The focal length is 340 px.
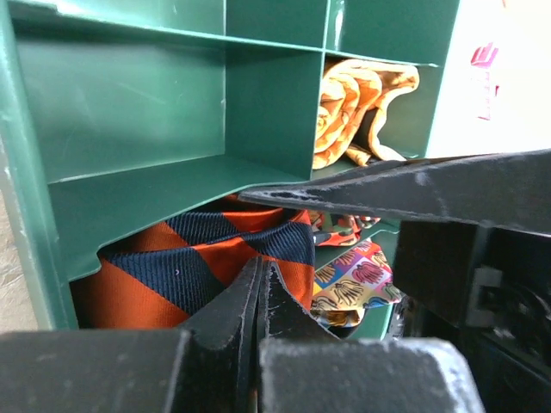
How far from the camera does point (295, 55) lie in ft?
0.499

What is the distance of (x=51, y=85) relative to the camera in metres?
0.131

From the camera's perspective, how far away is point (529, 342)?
10.5 centimetres

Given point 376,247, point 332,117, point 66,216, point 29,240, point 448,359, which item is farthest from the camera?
point 376,247

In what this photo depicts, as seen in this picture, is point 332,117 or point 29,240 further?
point 332,117

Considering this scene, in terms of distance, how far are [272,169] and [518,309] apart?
12.1 centimetres

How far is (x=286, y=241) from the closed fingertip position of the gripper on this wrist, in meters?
0.015

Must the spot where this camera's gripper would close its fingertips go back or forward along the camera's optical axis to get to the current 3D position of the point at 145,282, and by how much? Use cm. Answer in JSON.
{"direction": "back", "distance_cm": 3.2}

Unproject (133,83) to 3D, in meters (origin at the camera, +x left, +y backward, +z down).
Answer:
(0.068, -0.154, -0.058)

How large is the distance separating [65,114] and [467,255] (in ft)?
0.540

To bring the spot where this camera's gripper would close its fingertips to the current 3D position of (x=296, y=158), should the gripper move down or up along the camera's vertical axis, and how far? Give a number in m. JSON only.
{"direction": "up", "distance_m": 0.049}

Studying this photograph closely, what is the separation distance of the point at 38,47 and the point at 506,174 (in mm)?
162

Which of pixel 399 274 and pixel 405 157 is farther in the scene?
pixel 405 157

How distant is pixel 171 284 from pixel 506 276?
0.381ft

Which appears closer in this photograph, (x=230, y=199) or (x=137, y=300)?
(x=137, y=300)

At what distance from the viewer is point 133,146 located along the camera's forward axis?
0.163 m

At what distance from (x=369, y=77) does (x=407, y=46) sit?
2.74 inches

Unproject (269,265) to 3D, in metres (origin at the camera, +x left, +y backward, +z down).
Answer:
(0.004, -0.130, 0.022)

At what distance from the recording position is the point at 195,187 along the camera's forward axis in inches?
5.76

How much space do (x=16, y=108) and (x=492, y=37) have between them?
2.386 feet

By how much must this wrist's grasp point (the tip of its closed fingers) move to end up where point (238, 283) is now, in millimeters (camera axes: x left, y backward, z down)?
(6, 39, 0)

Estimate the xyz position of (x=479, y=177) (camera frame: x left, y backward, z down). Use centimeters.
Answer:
(-5.2, -8.8, -0.8)

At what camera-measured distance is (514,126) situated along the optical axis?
2.464 ft

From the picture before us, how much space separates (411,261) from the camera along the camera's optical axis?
14.6cm

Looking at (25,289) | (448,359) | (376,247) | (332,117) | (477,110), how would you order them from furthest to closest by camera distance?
1. (477,110)
2. (376,247)
3. (332,117)
4. (25,289)
5. (448,359)

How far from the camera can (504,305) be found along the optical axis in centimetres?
11.4

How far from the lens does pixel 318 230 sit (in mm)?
194
